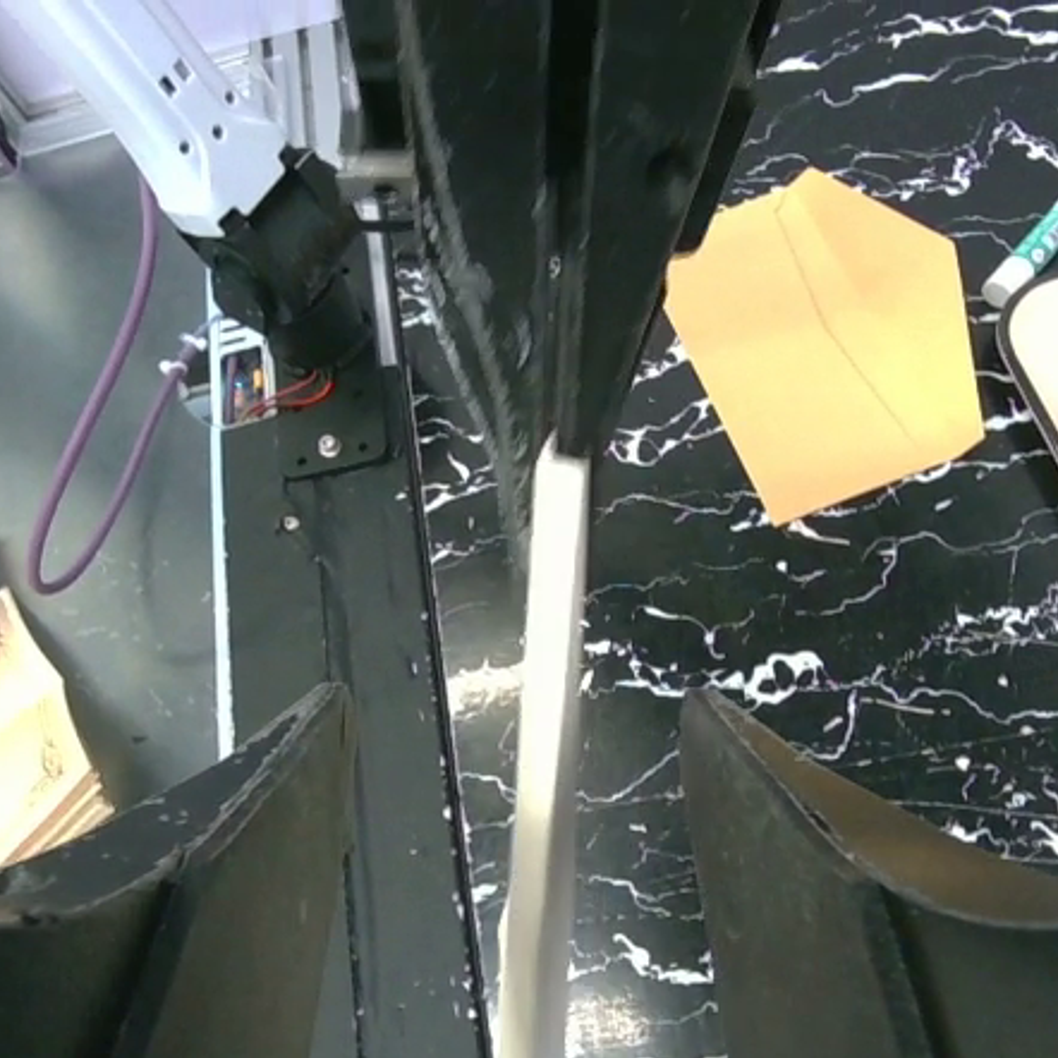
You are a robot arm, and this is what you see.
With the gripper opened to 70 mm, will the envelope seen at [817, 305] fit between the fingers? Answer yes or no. no
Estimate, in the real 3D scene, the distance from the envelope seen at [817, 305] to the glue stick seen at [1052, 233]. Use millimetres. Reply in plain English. About 138 mm apart.
